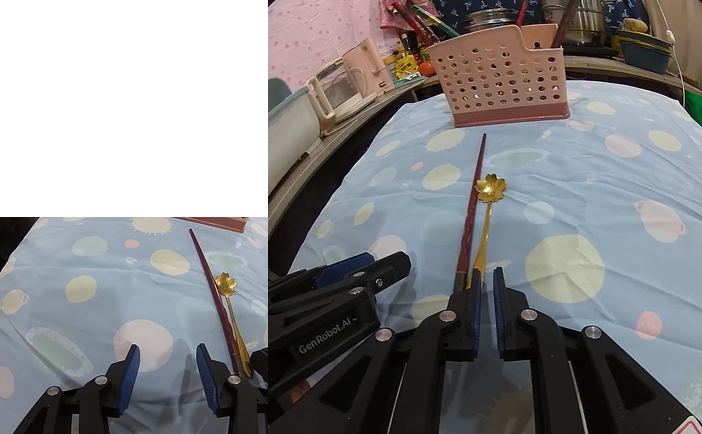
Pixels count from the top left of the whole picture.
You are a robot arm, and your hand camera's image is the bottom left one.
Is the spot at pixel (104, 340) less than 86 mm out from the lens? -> no
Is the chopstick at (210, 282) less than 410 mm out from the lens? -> yes
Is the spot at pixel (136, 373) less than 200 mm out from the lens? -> yes
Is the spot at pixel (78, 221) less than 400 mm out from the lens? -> yes
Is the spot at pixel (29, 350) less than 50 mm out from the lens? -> no
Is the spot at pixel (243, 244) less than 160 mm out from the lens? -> no
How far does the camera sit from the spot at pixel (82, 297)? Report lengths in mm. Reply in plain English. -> Estimated at 161 mm.
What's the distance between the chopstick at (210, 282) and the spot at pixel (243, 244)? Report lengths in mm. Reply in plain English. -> It comes to 135 mm.
